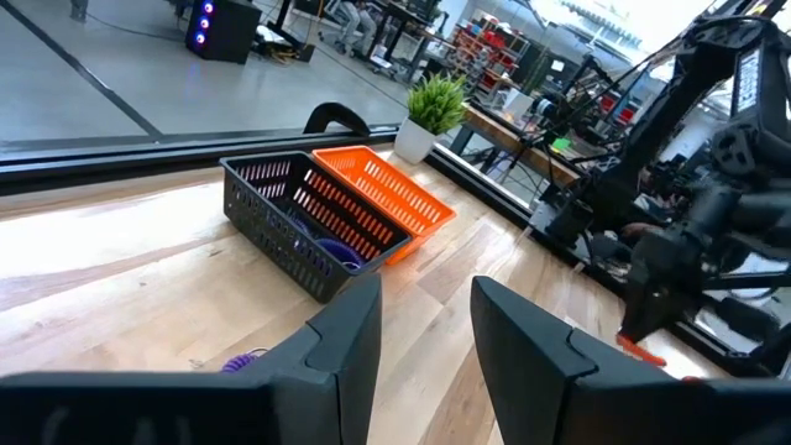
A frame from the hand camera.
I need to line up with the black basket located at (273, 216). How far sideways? 11.1cm to the left
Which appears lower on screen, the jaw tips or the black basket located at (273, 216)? the jaw tips
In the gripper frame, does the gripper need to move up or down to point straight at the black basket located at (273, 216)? down
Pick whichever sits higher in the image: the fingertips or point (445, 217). point (445, 217)
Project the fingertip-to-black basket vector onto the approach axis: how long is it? ~20.7cm
